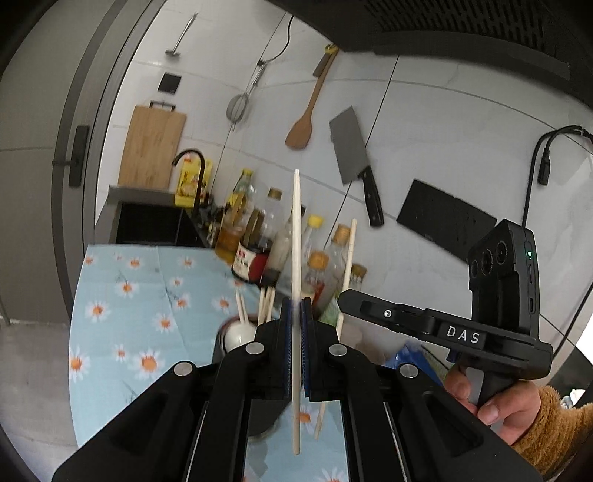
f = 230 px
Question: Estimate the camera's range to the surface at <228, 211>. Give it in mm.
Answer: 682

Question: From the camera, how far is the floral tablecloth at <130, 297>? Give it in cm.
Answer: 37.8

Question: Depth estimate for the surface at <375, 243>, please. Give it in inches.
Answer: 17.2

